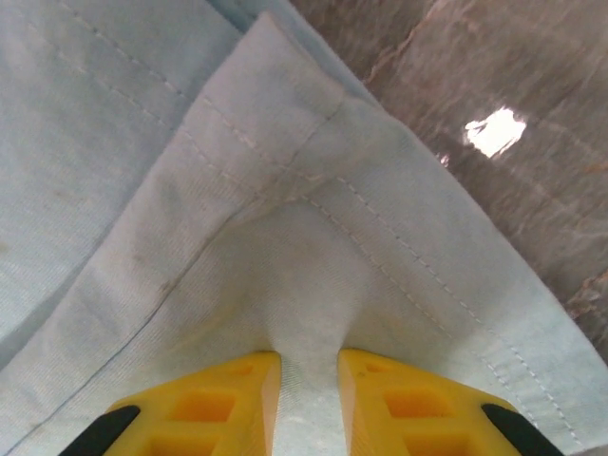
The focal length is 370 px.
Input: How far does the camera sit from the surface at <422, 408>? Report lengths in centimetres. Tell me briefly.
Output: Somewhere near 7.2cm.
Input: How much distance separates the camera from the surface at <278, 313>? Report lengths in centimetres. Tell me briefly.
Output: I'd estimate 8.3cm.
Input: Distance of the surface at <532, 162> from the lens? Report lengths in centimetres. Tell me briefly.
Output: 6.7cm or so.
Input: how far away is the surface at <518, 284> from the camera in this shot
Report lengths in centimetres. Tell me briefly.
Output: 7.8cm from the camera.
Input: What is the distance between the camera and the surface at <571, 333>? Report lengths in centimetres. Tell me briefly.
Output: Its depth is about 8.4cm.
